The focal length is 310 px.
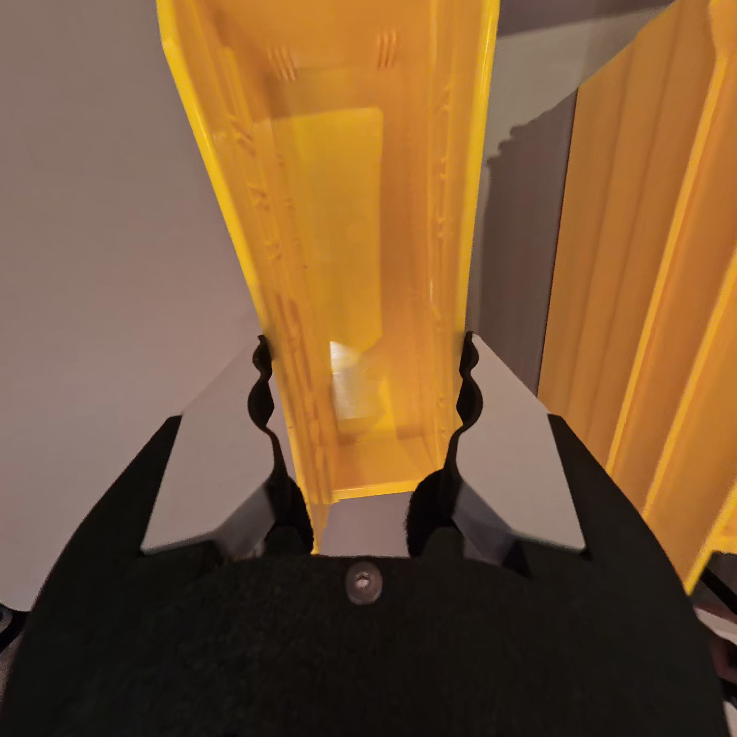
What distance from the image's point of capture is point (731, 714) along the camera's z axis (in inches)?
13.96

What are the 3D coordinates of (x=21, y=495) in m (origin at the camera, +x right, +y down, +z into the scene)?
(-0.349, 0.128, 0.311)

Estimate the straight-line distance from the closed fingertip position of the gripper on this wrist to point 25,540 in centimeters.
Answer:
46.4

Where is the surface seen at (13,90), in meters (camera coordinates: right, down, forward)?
(-0.209, -0.164, 0.182)

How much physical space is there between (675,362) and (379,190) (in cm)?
18.3

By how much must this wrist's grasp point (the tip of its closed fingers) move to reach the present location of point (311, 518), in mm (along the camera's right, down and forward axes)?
(-35, 106, 36)

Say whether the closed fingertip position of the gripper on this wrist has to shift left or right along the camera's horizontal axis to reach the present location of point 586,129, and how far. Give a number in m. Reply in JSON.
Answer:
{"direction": "right", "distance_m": 0.124}

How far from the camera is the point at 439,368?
0.602 feet

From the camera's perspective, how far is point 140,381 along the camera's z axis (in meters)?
0.262

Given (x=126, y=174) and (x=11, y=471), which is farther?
(x=11, y=471)

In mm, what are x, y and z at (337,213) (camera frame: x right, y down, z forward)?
(-21, -106, 212)

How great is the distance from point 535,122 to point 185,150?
0.723ft

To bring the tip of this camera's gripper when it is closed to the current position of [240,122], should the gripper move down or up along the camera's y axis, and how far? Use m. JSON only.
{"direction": "up", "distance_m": 0.096}

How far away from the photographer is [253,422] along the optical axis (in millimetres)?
87

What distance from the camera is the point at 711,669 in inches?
1.75

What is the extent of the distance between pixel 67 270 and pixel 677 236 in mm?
355

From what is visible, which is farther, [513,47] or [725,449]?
[513,47]

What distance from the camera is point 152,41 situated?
0.573ft

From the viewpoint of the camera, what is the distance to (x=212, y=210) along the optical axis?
21.0 centimetres

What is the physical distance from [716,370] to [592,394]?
7.2 cm

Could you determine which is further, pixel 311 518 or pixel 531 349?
pixel 531 349

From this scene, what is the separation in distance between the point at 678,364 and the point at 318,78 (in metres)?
0.228

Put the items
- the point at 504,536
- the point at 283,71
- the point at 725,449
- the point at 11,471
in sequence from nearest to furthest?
the point at 504,536 < the point at 725,449 < the point at 283,71 < the point at 11,471

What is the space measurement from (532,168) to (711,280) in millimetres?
136

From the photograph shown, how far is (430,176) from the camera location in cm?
16.3

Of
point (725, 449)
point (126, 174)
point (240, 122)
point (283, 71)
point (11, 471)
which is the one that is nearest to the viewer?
point (725, 449)

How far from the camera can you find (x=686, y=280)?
120 millimetres
